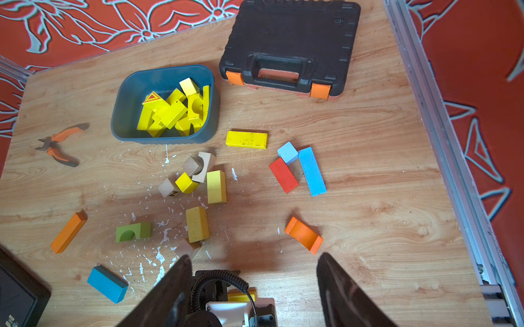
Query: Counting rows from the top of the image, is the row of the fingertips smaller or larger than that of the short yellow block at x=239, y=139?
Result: larger
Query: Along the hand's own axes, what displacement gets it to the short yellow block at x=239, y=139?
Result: left: 42mm, down: 53mm, forward: 315mm
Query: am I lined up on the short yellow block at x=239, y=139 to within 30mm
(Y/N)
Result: N
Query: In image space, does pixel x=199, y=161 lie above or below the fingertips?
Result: above
